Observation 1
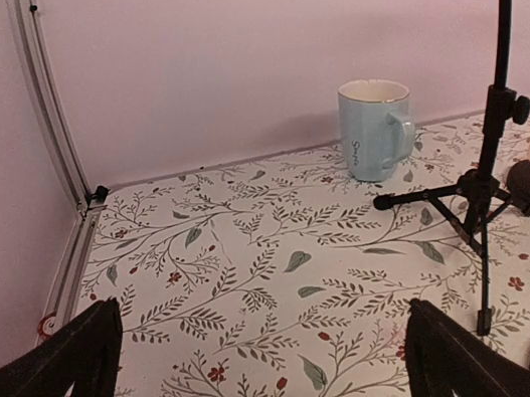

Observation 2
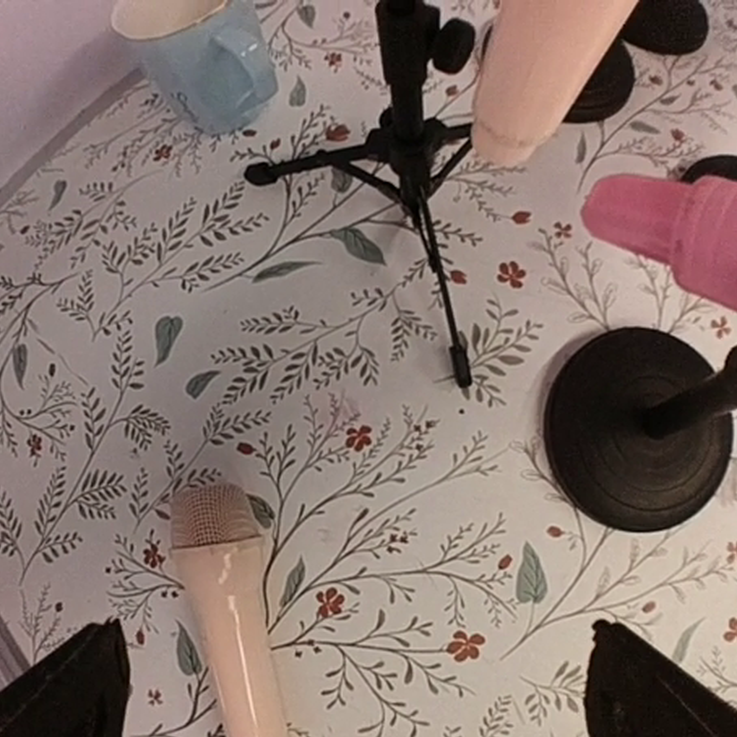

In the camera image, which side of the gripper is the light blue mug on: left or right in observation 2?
left
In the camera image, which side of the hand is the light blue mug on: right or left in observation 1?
right
